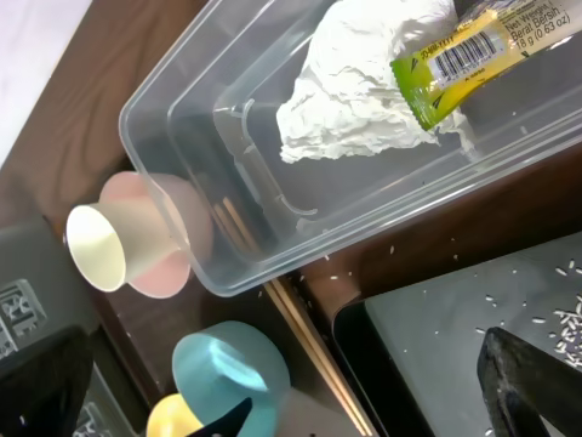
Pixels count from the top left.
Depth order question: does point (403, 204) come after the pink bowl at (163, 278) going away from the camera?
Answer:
No
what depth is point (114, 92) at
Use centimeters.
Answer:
38.8
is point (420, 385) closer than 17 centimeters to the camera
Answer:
No
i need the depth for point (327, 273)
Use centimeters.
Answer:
32.2
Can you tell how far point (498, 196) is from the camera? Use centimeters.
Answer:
24.2
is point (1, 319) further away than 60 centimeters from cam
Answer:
No
